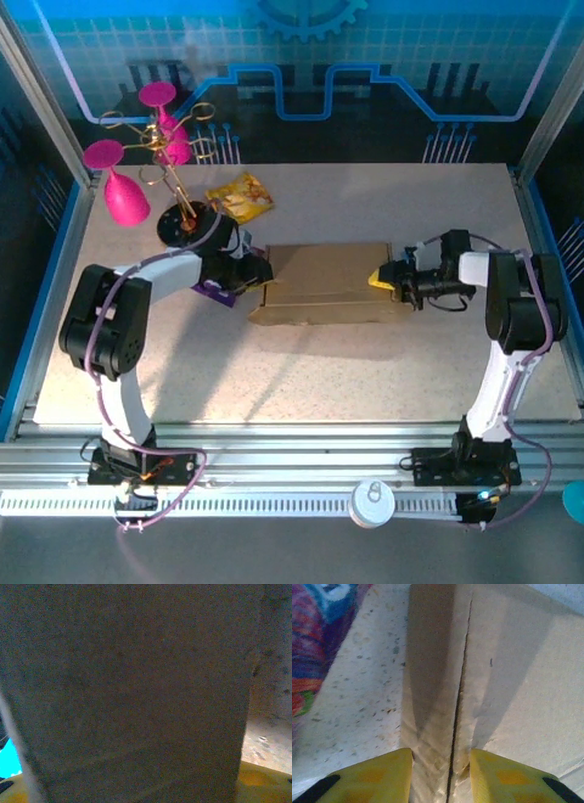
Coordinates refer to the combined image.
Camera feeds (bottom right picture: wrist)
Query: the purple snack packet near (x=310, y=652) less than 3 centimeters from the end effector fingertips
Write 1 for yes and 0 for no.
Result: 0
